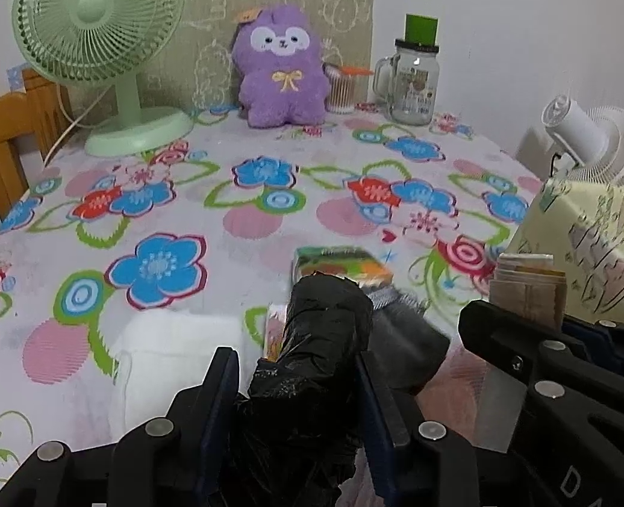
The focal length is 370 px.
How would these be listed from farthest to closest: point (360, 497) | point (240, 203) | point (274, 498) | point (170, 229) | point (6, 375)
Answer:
point (240, 203), point (170, 229), point (6, 375), point (360, 497), point (274, 498)

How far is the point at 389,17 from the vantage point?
58.3 centimetres

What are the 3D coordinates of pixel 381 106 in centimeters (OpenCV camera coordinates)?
(13.2, -27.4, 64.8)

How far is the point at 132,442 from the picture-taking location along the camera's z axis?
6.5 cm

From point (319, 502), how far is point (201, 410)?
0.153 ft

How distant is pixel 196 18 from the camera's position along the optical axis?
0.514 m

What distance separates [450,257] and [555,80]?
2.579 ft

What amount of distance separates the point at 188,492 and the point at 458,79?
0.823 m

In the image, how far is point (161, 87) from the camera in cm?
57.2

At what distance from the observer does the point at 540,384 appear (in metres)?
0.065

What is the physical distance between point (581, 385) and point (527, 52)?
89.4 centimetres

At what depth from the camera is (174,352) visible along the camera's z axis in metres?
0.186

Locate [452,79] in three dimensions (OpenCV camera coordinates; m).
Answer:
(0.298, -0.366, 0.681)

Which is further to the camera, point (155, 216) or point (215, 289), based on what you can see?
point (155, 216)

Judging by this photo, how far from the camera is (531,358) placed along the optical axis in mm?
86

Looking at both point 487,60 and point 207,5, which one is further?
point 487,60

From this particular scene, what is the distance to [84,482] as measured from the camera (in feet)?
0.189

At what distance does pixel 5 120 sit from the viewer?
469 mm

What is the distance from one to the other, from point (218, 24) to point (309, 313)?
1.967 ft

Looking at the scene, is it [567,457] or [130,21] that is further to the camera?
[130,21]

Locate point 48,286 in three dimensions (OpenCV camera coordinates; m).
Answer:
(-0.217, 0.026, 0.250)

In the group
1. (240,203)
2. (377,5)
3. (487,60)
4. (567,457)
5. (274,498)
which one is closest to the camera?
(567,457)

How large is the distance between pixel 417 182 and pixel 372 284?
240 millimetres
